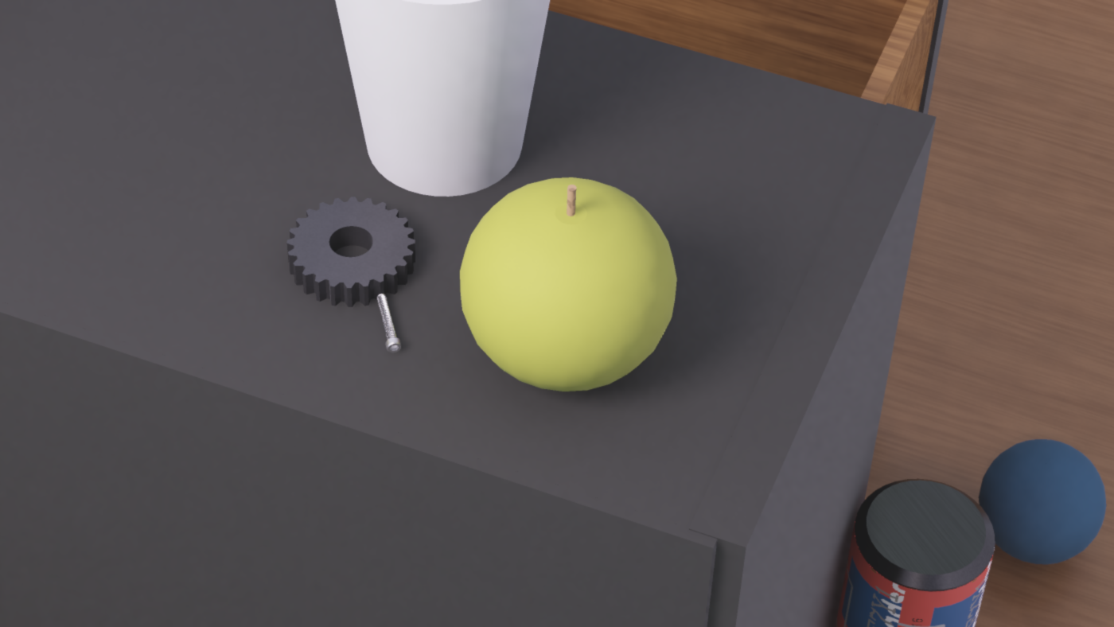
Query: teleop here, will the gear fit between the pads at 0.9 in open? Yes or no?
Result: no
